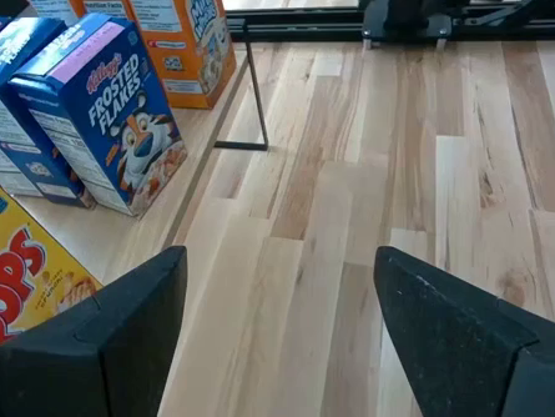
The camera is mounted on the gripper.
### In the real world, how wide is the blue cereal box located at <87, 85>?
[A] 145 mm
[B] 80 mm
B

